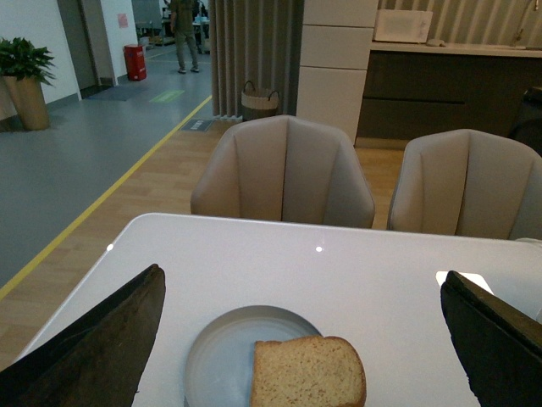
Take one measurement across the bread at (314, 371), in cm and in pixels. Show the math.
Real size ≈ 13.4 cm
Endpoints: (253, 371), (363, 371)
Size in pixels = 363 - 253 = 110 px
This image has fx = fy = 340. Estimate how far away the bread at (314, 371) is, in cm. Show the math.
Distance = focal length × real size / size in pixels = 340 × 13.4 / 110 = 41.4 cm
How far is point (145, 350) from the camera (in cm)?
8.8
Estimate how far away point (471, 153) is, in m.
0.881
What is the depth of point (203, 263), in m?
0.664
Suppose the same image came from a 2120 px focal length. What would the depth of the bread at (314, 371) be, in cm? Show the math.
Distance = focal length × real size / size in pixels = 2120 × 13.4 / 110 = 258.3 cm
